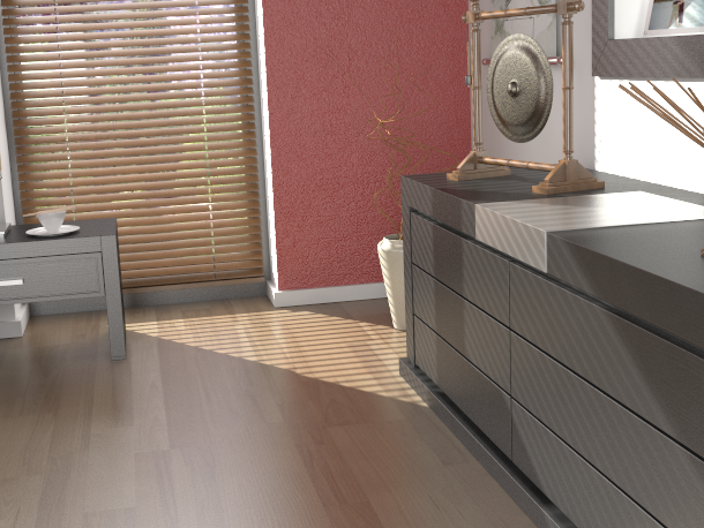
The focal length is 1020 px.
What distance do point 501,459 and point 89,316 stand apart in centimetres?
215

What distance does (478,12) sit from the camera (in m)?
2.76

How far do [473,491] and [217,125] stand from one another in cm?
219

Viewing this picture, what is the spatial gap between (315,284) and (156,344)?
2.48ft

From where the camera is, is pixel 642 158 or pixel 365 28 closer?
pixel 642 158

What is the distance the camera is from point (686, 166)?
255 centimetres

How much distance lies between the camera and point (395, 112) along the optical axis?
3.98 meters

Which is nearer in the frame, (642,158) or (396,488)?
(396,488)

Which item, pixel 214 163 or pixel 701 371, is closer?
pixel 701 371

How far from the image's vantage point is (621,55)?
9.11 feet

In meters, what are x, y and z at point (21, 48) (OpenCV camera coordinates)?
(-1.26, -0.82, 3.80)

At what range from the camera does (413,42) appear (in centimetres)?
394

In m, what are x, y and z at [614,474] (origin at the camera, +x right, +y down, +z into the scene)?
(0.44, 0.36, 1.79)

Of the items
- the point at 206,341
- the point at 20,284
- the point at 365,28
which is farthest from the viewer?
the point at 365,28

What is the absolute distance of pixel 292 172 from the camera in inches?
155

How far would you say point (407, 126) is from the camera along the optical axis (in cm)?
400

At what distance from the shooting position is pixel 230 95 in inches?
157

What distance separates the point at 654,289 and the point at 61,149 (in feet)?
9.29

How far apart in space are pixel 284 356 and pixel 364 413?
0.61m

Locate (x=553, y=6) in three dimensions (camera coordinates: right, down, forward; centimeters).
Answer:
(48, -62, 248)

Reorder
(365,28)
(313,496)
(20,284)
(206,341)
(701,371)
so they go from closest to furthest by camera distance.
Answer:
(701,371), (313,496), (20,284), (206,341), (365,28)

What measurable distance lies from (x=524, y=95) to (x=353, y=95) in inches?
55.3

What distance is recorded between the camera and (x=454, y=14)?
3.96m
